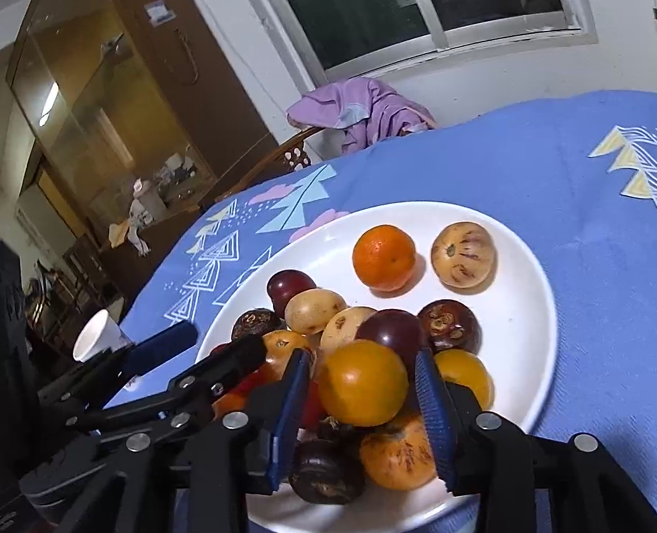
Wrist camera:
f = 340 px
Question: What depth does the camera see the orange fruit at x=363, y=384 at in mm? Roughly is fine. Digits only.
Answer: 120

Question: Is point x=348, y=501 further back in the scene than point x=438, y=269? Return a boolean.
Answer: False

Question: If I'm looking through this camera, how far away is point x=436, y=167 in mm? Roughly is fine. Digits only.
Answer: 356

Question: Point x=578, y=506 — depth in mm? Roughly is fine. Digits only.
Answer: 41

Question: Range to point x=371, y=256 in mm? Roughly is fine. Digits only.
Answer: 228

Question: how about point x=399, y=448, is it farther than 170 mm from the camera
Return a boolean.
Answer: False

